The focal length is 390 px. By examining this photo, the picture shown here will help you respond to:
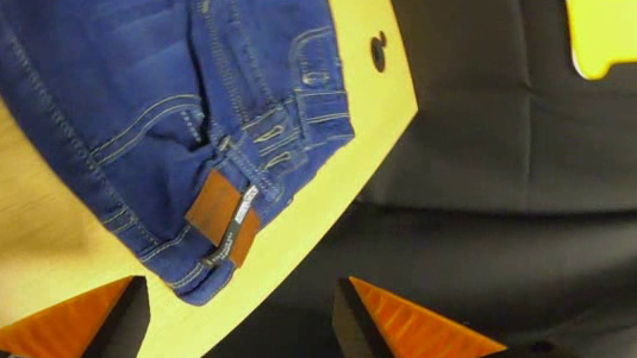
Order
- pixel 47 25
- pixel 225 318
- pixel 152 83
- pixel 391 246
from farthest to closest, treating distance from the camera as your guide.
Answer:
pixel 391 246, pixel 225 318, pixel 152 83, pixel 47 25

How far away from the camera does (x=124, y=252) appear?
0.608 feet

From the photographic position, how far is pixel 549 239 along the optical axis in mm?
614

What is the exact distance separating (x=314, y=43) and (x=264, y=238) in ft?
0.681

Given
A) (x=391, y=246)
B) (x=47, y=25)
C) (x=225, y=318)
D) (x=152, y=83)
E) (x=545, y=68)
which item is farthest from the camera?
(x=391, y=246)

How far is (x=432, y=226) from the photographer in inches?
29.77

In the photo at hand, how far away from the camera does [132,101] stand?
175 mm

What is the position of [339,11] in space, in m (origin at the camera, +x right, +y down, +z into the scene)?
(0.031, -0.213, 0.394)

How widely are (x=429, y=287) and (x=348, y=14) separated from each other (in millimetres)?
562

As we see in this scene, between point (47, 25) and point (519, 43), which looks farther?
point (519, 43)

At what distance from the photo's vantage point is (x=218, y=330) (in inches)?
10.00

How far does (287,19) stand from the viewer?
0.300 m

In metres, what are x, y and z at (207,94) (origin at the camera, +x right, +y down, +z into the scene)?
(-0.066, -0.057, 0.216)

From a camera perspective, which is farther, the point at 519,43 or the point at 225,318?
the point at 519,43

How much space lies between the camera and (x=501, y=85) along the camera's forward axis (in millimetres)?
544

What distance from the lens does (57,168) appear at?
0.487 feet

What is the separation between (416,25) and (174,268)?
21.41 inches

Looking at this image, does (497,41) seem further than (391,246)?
No

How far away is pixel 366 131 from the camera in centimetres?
46.3

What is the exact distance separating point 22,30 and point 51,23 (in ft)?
0.054

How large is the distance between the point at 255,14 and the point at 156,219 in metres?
0.188

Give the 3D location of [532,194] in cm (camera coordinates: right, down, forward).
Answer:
(40.3, 5.0, 63.4)

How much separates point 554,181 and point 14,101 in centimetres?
73.1
